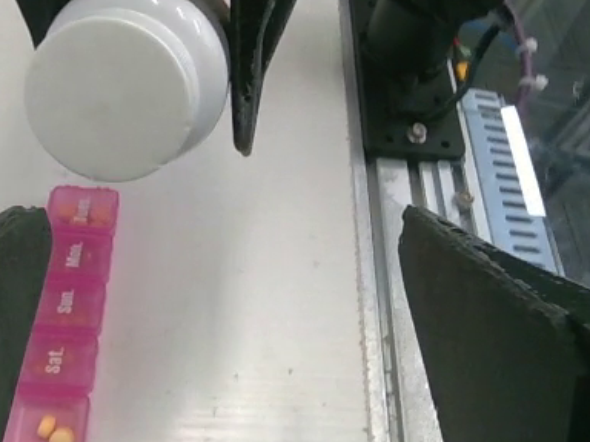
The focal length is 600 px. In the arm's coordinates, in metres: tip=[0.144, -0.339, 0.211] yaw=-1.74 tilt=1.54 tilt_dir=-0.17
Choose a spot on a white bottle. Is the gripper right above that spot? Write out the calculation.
White bottle: at (129, 72)
Going straight down, the gripper lands at: (194, 418)
Gap right in the image ≈ -0.023 m
Gap up in the image ≈ 0.017 m
Image right, in the arm's axes = (cos(yaw), sin(yaw)) = (cos(-1.74), sin(-1.74)) = (-0.168, -0.986)
Image up, in the arm's axes = (-sin(yaw), cos(yaw)) = (0.986, -0.168)
Move = gap right × image right + gap up × image up = -0.023 × (-0.168, -0.986) + 0.017 × (0.986, -0.168) = (0.021, 0.020) m
New position = tip + move = (0.144, -0.339) + (0.021, 0.020) = (0.165, -0.319) m
Distance to move = √(0.021² + 0.020²) = 0.029 m
Lined up (within 0.02 m)? 0.029 ≥ 0.02, so no
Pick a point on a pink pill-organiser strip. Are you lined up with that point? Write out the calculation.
Pink pill-organiser strip: at (57, 373)
Going straight down, the gripper lands at: (194, 418)
Gap right in the image ≈ -0.067 m
Gap up in the image ≈ 0.013 m
Image right, in the arm's axes = (cos(yaw), sin(yaw)) = (cos(-1.74), sin(-1.74)) = (-0.168, -0.986)
Image up, in the arm's axes = (-sin(yaw), cos(yaw)) = (0.986, -0.168)
Move = gap right × image right + gap up × image up = -0.067 × (-0.168, -0.986) + 0.013 × (0.986, -0.168) = (0.024, 0.064) m
New position = tip + move = (0.144, -0.339) + (0.024, 0.064) = (0.168, -0.275) m
Distance to move = √(0.024² + 0.064²) = 0.068 m
Lined up (within 0.02 m)? 0.068 ≥ 0.02, so no
